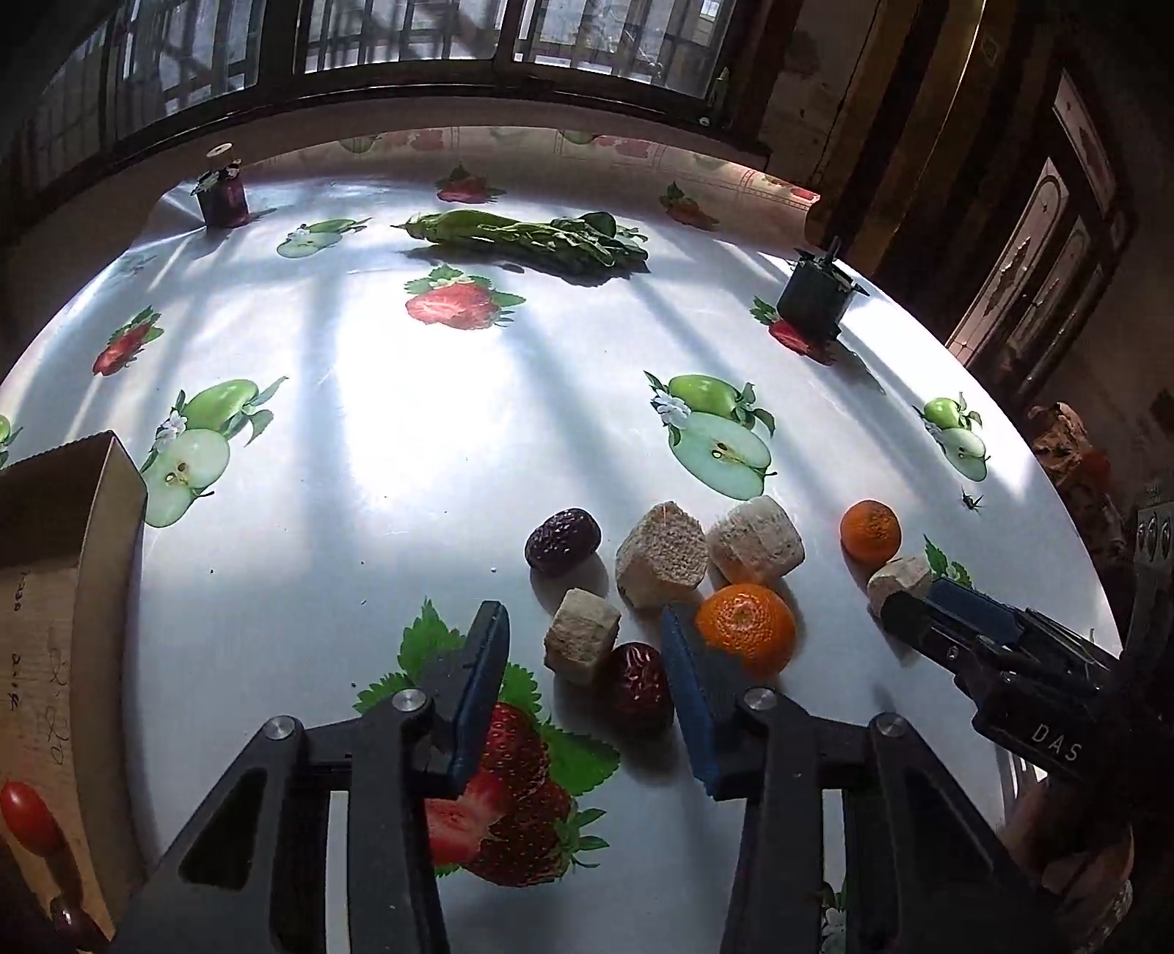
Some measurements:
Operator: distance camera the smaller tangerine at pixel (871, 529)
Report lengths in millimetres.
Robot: 177 mm, roughly.
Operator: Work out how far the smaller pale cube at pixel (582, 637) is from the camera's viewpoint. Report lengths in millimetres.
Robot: About 120 mm.
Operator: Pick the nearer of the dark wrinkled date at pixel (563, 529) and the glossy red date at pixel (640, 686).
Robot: The glossy red date is closer to the camera.
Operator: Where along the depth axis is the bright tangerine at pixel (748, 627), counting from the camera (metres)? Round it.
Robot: 0.13 m, roughly.
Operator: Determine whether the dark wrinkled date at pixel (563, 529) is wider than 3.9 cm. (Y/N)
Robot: N
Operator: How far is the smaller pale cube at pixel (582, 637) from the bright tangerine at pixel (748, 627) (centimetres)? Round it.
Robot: The distance is about 5 cm.
